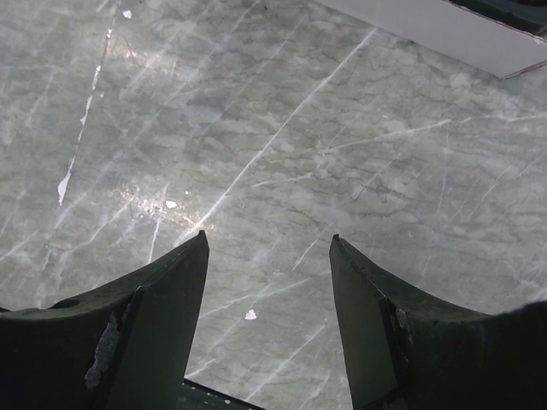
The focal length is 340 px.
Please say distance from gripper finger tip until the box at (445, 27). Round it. 18 cm
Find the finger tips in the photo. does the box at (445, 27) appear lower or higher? higher
